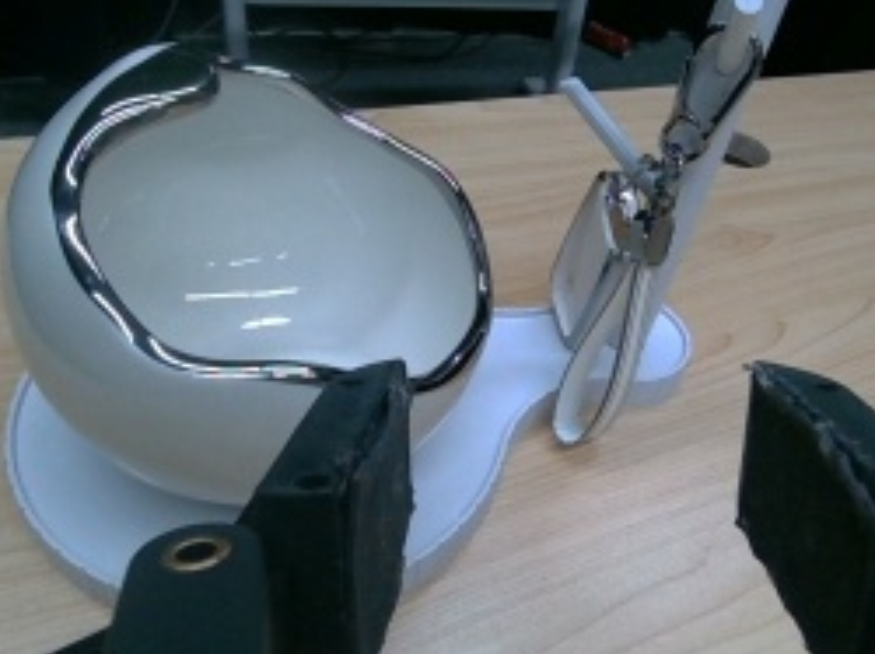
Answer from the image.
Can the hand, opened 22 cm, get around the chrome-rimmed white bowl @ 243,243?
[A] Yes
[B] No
[A] Yes
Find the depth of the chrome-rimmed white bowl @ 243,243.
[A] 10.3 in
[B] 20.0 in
[A] 10.3 in
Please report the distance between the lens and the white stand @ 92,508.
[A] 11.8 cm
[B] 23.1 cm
[B] 23.1 cm
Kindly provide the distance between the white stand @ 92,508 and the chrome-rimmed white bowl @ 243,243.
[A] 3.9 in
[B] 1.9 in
[A] 3.9 in
